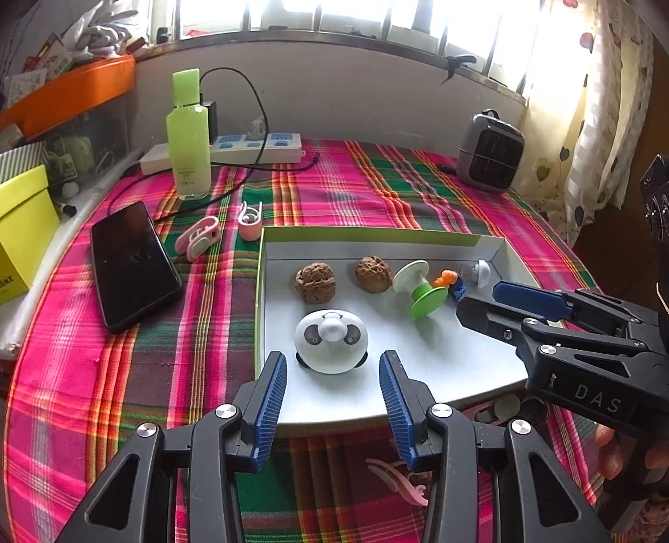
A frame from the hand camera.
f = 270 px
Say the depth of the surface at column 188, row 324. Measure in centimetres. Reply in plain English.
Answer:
Measured from the camera, the surface at column 188, row 324 is 17.4 centimetres away.
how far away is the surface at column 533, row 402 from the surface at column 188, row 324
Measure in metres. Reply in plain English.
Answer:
The straight-line distance between the surface at column 188, row 324 and the surface at column 533, row 402 is 0.253 metres.
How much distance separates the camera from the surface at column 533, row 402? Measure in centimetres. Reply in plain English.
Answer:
The camera is separated from the surface at column 533, row 402 by 13.8 centimetres.
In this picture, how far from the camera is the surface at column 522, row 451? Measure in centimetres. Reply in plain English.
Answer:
The distance from the camera to the surface at column 522, row 451 is 4.9 centimetres.
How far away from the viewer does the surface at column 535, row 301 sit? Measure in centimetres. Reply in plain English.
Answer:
Seen from the camera, the surface at column 535, row 301 lies at a depth of 14.2 centimetres.
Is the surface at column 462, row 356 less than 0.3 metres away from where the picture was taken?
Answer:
yes
